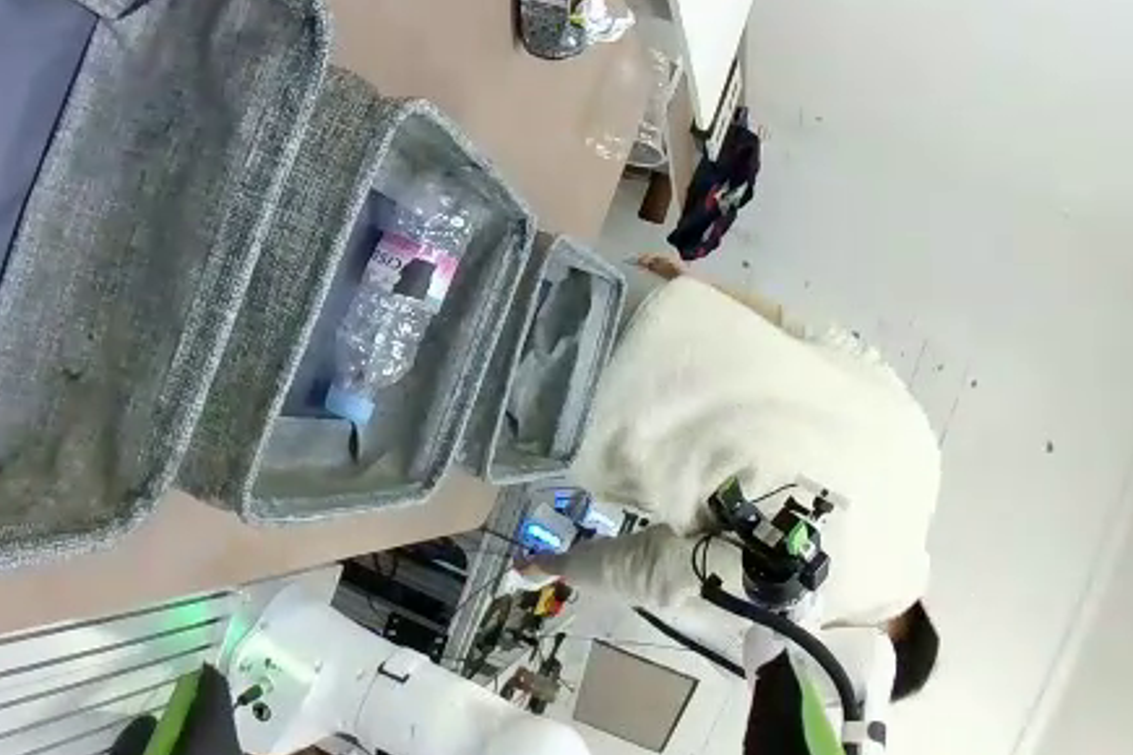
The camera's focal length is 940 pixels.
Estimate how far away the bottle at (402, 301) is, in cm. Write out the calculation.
Real size ≈ 5.2 cm
Opposite edges: (362, 285), (434, 314)
Size in pixels = √((434 − 362)² + (314 − 285)²) = 78 px
Distance from the camera = focal length × real size / size in pixels = 940 × 5.2 / 78 = 62.7 cm
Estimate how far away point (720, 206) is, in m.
2.604
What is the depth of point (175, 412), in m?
0.351
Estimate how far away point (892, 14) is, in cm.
232.8
